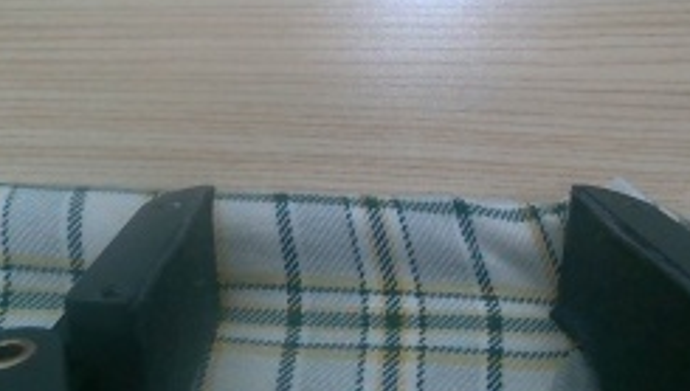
Less than 62 mm from the camera: is that where the surface at (111, 195) is? Format: JSON -> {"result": false}
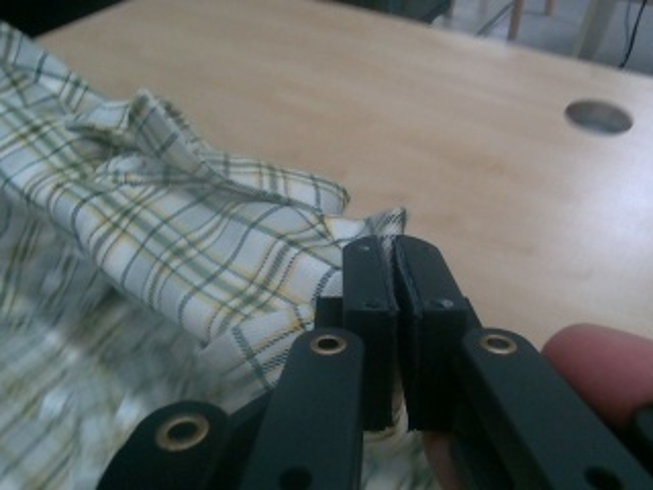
Less than 90 mm from the camera: is that where the surface at (62, 68) is? Format: JSON -> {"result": false}
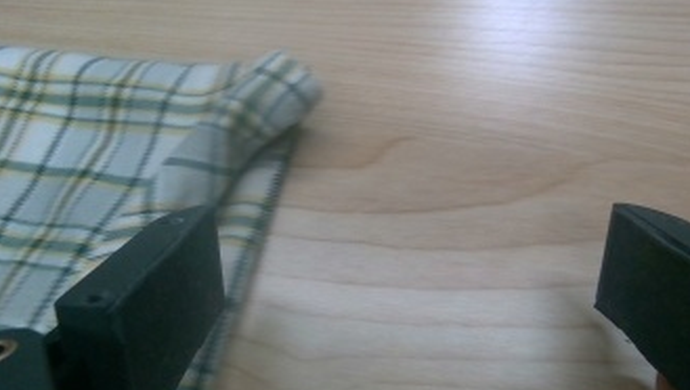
Less than 400 mm from the camera: is that where the surface at (242, 5) is? Format: JSON -> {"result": true}
